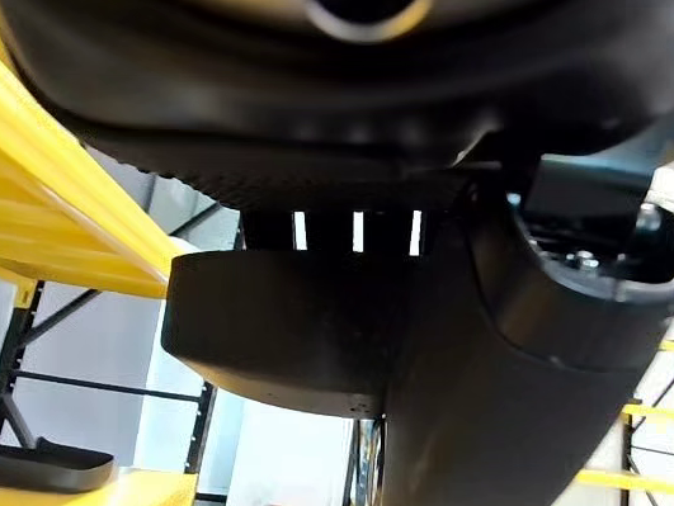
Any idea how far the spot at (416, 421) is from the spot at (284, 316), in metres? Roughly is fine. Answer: 0.04 m.
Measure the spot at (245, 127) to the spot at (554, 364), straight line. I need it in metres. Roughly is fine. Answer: 0.06 m.
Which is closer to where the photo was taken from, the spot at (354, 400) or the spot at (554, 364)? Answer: The spot at (554, 364).
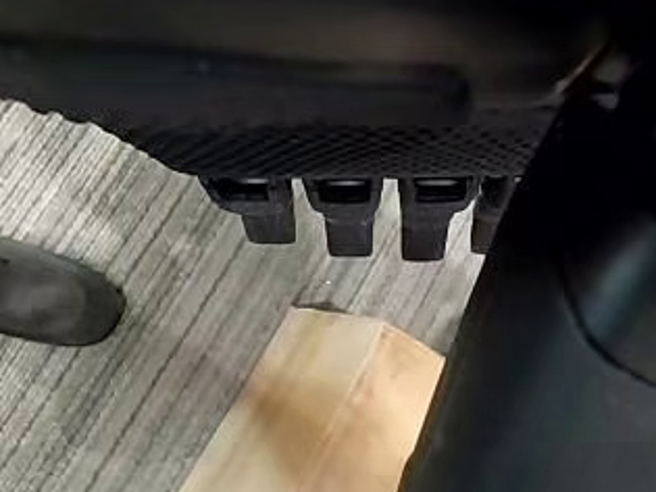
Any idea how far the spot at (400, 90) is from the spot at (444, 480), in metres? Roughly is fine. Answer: 0.04 m.
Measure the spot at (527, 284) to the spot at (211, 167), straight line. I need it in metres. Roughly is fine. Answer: 0.06 m.
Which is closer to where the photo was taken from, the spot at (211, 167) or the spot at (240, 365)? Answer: The spot at (211, 167).
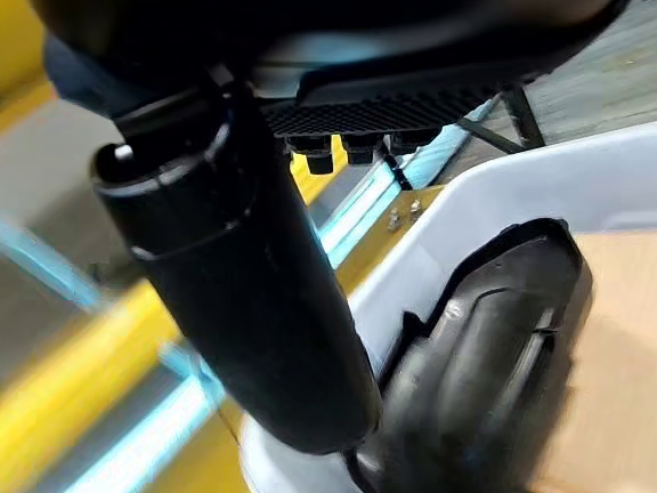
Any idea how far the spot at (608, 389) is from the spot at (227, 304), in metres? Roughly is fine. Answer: 0.28 m.
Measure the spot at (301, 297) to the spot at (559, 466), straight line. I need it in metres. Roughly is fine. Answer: 0.25 m.
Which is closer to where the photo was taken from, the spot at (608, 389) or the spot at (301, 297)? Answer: The spot at (301, 297).
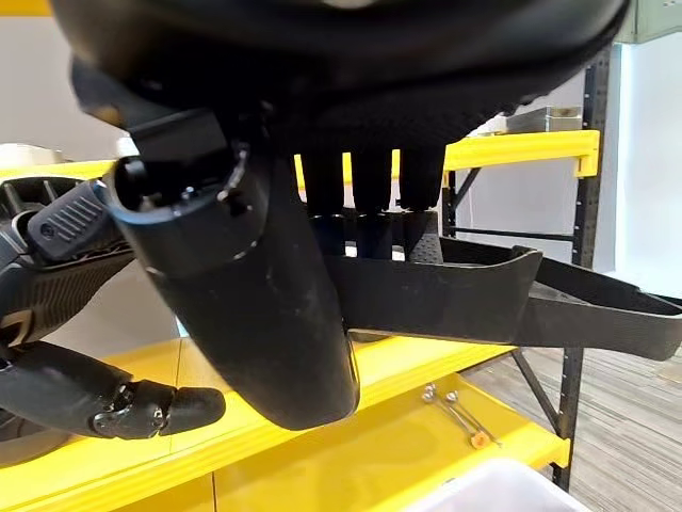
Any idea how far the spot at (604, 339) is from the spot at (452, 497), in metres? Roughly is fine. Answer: 0.46 m.
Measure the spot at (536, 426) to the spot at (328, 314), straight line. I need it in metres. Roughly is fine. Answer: 1.15 m.
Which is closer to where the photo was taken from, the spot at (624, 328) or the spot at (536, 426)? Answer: The spot at (624, 328).
